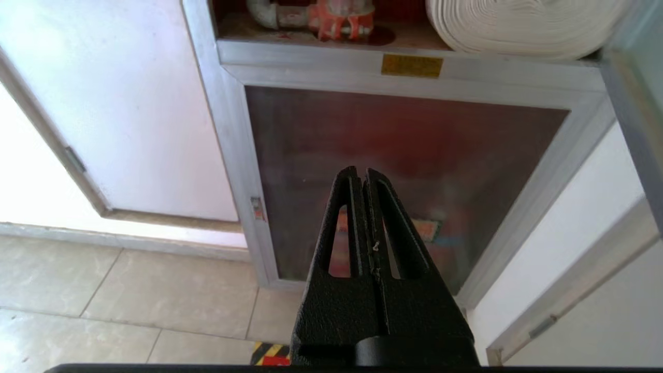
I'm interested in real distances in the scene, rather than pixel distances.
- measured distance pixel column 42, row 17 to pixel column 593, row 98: 1.136 m
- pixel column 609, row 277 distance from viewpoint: 0.562 m
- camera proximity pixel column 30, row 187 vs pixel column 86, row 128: Pixel column 86, row 128
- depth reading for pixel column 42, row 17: 0.764 m
